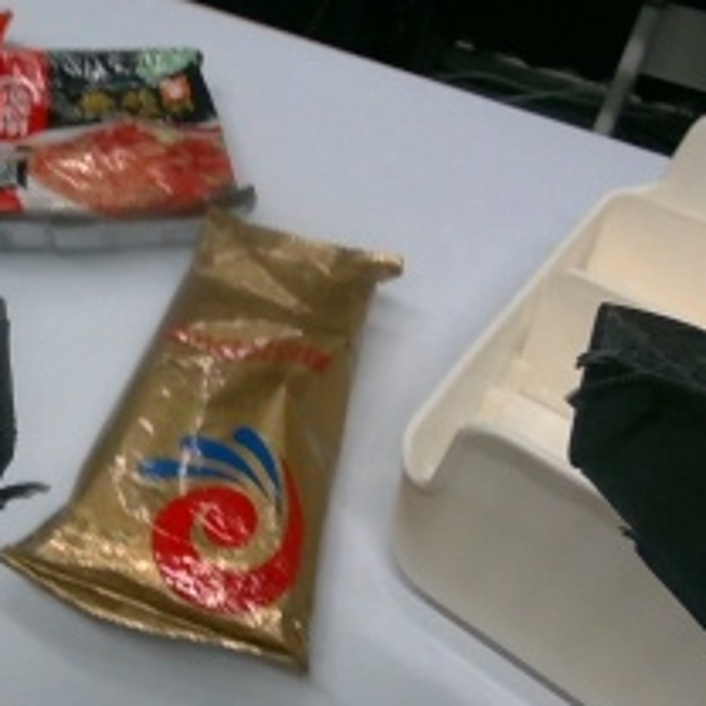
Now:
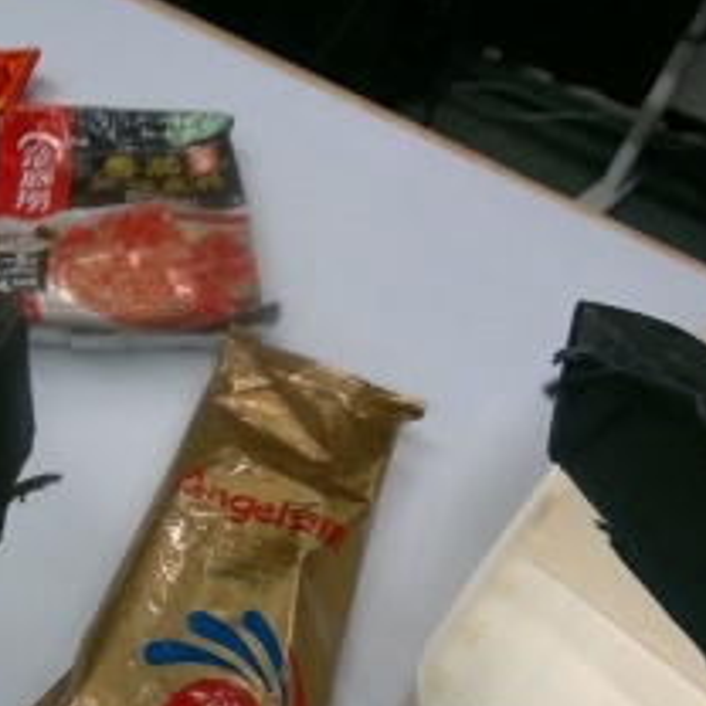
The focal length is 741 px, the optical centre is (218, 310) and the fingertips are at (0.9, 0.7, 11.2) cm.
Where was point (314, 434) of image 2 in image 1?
[296, 292]
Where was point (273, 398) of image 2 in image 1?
[253, 267]
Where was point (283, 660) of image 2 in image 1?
[274, 463]
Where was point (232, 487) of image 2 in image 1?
[217, 333]
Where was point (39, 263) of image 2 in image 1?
[19, 168]
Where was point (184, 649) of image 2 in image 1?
[177, 466]
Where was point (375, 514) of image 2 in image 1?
[358, 351]
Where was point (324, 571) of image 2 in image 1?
[311, 393]
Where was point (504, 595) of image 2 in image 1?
[489, 413]
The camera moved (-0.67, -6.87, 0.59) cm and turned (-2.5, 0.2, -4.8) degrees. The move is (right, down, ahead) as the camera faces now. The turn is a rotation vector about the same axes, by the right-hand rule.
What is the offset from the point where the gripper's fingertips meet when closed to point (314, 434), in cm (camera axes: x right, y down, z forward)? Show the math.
Same point in image 1: (296, 292)
Lens distortion: small
With the camera's turn undone = (296, 292) rotated by (2.5, -0.2, 4.8) degrees = (296, 266)
Parallax in y = 266 - 434 = -168 px
Pixels from centre = 266 - 310 = -44 px
Depth = (focal length * move down - pixels from centre * move ahead) / parallax = (741 * (-6.87) - (-44) * 0.59) / (-168) = (-5090.67 - (-25.96)) / (-168) = -5064.71 / (-168) = 30.1 cm
Right of the camera = (x - centre x) * depth / focal length = (314 - 218) * 30.1 / 741 = 3.9 cm
Down from the camera = (y - centre y) * depth / focal length = (434 - 310) * 30.1 / 741 = 5.0 cm
Offset = (right, down, depth) - fingertips = (3.9, 5.0, 30.1) - (0.9, 0.7, 11.2) = (3.0, 4.3, 18.9) cm
Would the fingertips close on that exact spot? no
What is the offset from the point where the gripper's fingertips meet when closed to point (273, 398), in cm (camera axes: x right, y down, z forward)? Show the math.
Same point in image 1: (253, 267)
Lens distortion: small
With the camera's turn undone = (253, 267) rotated by (2.5, -0.2, 4.8) degrees = (255, 237)
Parallax in y = 237 - 398 = -161 px
Pixels from centre = 237 - 310 = -73 px
Depth = (focal length * move down - pixels from centre * move ahead) / parallax = (741 * (-6.87) - (-73) * 0.59) / (-161) = (-5090.67 - (-43.07)) / (-161) = -5047.6 / (-161) = 31.4 cm
Right of the camera = (x - centre x) * depth / focal length = (273 - 218) * 31.4 / 741 = 2.3 cm
Down from the camera = (y - centre y) * depth / focal length = (398 - 310) * 31.4 / 741 = 3.7 cm
Offset = (right, down, depth) - fingertips = (2.3, 3.7, 31.4) - (0.9, 0.7, 11.2) = (1.4, 3.0, 20.2) cm
Would the fingertips close on that exact spot? no
